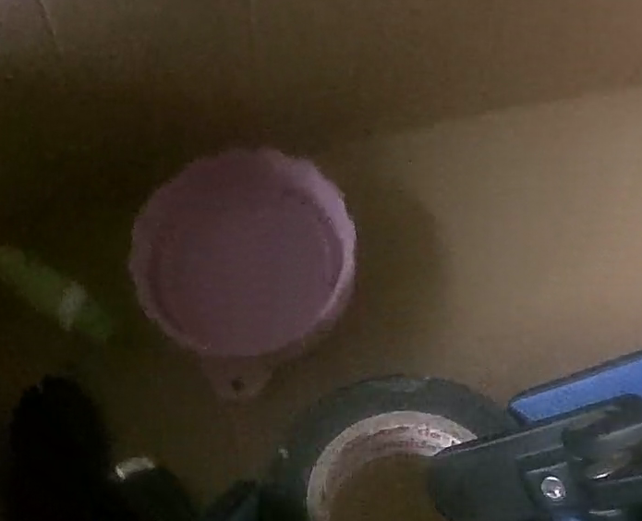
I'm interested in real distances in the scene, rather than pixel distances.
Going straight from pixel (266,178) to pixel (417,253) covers 56 millimetres.
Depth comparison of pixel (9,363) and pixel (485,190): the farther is pixel (485,190).
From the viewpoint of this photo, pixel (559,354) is 215 millimetres away.
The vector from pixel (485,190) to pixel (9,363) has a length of 173 millimetres.
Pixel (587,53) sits 243 millimetres from the camera.
